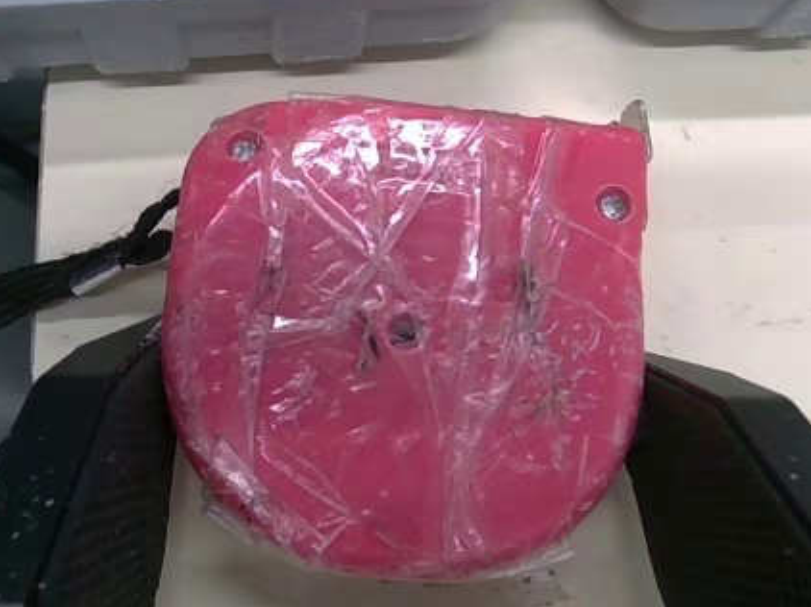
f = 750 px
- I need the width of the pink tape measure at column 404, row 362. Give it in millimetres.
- about 55 mm
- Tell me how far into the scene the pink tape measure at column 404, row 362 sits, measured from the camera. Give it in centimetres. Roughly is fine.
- about 8 cm
